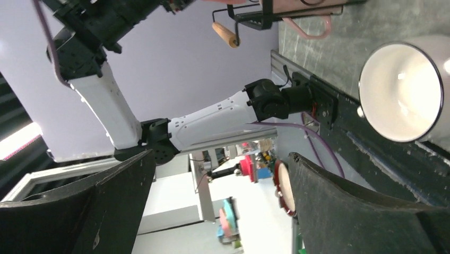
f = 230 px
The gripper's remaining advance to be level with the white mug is 14.5 cm.
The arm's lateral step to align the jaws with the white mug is 21.9 cm right.
